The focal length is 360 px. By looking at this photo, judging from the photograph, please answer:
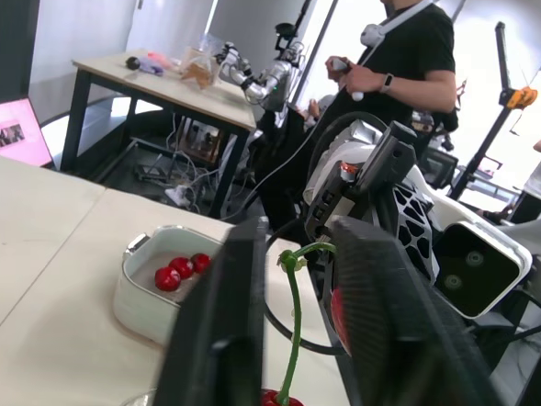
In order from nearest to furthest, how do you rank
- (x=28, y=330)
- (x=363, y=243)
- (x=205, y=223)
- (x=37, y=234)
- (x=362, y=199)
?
(x=363, y=243) → (x=362, y=199) → (x=28, y=330) → (x=37, y=234) → (x=205, y=223)

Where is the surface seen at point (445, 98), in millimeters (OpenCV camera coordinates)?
(502, -300, 1036)

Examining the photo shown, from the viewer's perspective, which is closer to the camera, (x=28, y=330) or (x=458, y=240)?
(x=458, y=240)

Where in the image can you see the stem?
(296, 332)

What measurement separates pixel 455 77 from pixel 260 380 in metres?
1.190

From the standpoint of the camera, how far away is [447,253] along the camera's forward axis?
0.606 feet

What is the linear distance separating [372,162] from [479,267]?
0.251 ft

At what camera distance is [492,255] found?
6.89 inches

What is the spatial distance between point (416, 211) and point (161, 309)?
0.942ft

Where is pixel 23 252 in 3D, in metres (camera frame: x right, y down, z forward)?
(-0.309, 0.062, 0.447)

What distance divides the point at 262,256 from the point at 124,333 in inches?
14.91

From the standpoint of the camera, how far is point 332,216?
17.9 cm

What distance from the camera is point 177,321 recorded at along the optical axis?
0.067m

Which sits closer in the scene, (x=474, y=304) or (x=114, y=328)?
(x=474, y=304)

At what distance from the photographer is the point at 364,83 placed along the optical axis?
1.065m

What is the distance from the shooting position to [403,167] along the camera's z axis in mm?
166

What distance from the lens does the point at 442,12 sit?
106.9cm

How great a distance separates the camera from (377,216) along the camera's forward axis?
164mm
